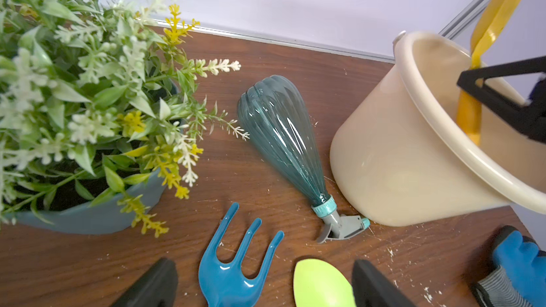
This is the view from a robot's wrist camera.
Sweeping a sheet leftward across the whole view, which ends up covered last: the plant at (67, 108) or the blue fork at (231, 291)?
=> The plant
In a coordinate system for this image where y increases upward, would the plant at (67, 108) get a lower y value than the blue fork at (231, 291)?
=> No
If every pixel's y is replaced by the image height minus y, which side of the plant at (67, 108) does the blue fork at (231, 291) land on, left or right?
=> Right
If the camera's view of one object were obstructed by the other after lining them up, which would be doing the obstructing, the plant at (67, 108) or the blue fork at (231, 291)?
=> The plant
If the plant at (67, 108) were perfectly sharp in this shot, would any blur on the blue fork at (231, 291) come from it being behind the focus or in front of the focus?
=> Behind the focus
